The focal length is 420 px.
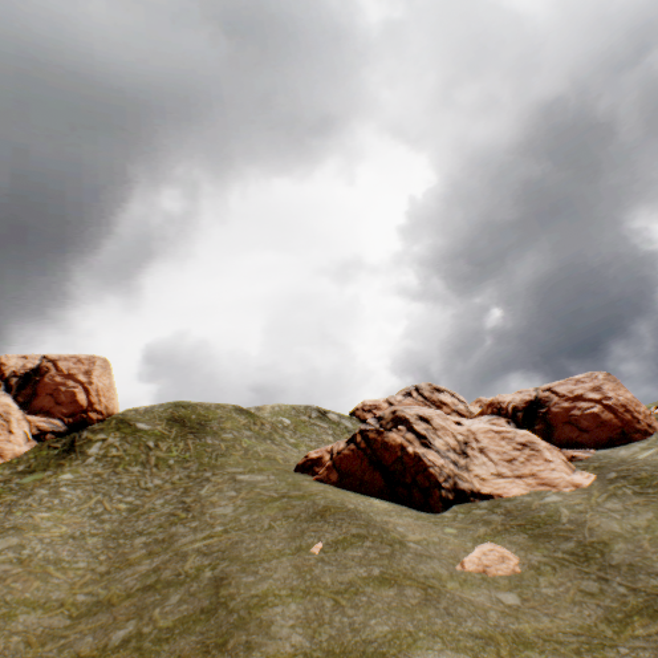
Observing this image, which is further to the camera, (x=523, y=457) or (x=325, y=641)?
(x=523, y=457)

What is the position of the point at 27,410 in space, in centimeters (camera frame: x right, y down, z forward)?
(-2789, 762, 4266)

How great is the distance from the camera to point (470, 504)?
23379mm

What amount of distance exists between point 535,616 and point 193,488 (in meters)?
22.2

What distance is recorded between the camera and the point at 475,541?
19.2 m

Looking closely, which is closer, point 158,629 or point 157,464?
point 158,629

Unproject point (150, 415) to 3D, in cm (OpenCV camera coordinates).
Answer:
(-1714, 852, 4363)

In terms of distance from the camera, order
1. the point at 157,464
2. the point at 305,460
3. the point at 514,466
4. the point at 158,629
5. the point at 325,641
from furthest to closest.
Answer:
1. the point at 157,464
2. the point at 305,460
3. the point at 514,466
4. the point at 158,629
5. the point at 325,641

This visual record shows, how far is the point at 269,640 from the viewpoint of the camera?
43.6 feet

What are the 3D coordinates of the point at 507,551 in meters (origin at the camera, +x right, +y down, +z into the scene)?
(7.60, 9.38, 17.86)

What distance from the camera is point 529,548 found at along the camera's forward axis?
17694 millimetres

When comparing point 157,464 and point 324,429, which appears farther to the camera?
point 324,429

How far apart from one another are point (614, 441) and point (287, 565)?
22.6 metres

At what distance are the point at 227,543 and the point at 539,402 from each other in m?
24.6

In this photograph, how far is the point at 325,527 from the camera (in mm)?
20692

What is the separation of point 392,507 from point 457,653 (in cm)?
1180

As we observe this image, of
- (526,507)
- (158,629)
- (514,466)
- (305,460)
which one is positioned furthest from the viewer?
(305,460)

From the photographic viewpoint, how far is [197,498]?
27.9 metres

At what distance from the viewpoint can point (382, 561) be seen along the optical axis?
1705 centimetres

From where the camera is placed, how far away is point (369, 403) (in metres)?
54.2

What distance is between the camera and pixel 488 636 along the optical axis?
41.9 feet

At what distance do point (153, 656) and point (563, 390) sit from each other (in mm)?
30061

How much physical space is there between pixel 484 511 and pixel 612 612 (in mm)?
8860
